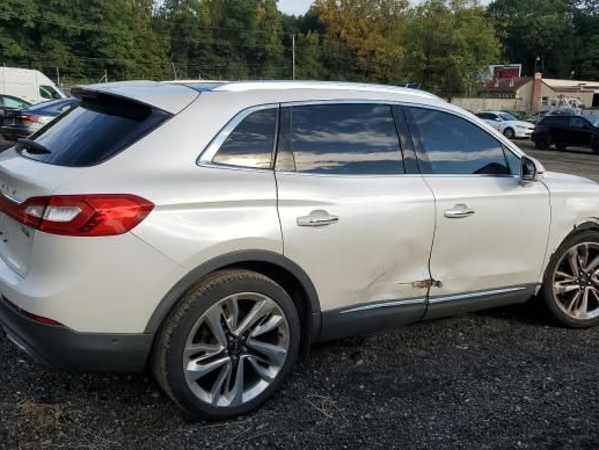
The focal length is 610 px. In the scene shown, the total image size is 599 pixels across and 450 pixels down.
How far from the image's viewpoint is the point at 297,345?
3.26 metres

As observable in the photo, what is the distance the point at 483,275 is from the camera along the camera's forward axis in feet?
12.9

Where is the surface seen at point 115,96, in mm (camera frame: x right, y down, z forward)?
(-954, -662, 3188)

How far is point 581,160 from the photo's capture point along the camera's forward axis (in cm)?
2213

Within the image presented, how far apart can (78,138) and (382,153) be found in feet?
5.53

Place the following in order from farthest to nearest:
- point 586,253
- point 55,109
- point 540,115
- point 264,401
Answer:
point 540,115
point 55,109
point 586,253
point 264,401

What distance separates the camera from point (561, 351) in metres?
4.07

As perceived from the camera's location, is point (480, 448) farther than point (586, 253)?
No

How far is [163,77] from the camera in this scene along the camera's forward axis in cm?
6918

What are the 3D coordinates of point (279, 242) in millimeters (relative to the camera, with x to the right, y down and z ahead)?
(-99, 91, 3085)

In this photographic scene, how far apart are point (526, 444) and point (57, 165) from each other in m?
2.66

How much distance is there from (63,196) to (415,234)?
6.33 ft

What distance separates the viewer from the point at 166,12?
78.2m

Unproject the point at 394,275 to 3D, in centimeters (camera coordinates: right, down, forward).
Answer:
(55, 29, 355)

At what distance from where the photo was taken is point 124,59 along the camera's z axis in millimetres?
66162

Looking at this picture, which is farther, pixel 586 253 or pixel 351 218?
pixel 586 253

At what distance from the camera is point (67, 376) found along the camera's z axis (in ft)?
11.5

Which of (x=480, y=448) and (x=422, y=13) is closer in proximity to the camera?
(x=480, y=448)

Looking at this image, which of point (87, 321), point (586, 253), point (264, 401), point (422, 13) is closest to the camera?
point (87, 321)

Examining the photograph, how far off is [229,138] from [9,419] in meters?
1.78

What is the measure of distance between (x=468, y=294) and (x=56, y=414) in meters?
2.52

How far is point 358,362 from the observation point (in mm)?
3825

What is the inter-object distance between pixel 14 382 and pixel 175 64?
251 feet
